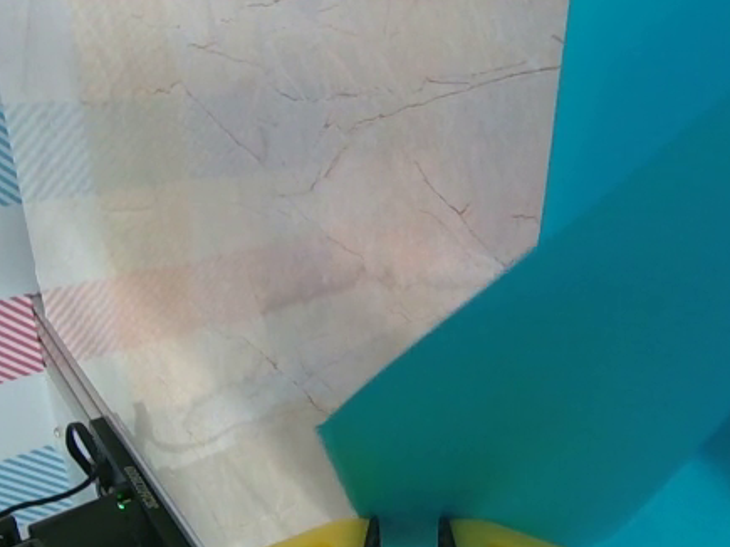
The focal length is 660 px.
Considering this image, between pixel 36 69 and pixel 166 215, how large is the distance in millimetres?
203

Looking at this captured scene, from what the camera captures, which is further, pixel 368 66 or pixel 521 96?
pixel 368 66

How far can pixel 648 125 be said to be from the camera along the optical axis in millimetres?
91

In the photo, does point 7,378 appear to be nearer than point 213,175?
No

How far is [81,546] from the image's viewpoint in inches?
14.99

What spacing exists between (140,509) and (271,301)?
10.24 inches

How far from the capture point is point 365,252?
0.16m

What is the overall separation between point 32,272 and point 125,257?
357 millimetres

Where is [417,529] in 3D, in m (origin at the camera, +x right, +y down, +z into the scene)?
(0.007, 0.036, 0.090)

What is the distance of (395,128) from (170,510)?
32.4cm

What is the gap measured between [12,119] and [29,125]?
5.8 cm

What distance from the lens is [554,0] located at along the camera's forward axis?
104 mm

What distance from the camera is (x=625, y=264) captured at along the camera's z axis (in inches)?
2.57

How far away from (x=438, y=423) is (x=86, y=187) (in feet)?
1.12

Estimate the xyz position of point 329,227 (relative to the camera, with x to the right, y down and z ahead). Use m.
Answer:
(-0.009, -0.012, 0.173)

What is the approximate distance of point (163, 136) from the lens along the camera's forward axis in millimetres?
257

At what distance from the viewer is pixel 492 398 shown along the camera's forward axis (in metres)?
0.08

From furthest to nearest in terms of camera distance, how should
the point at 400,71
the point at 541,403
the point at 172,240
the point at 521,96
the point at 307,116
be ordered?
the point at 172,240 > the point at 307,116 > the point at 400,71 > the point at 521,96 > the point at 541,403

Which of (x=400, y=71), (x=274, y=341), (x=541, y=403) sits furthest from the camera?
(x=274, y=341)

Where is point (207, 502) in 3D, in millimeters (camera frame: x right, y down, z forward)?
(-77, 112, 320)

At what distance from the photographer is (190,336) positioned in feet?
0.93

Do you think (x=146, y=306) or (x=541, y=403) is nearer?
(x=541, y=403)

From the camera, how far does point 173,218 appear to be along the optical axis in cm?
26.9
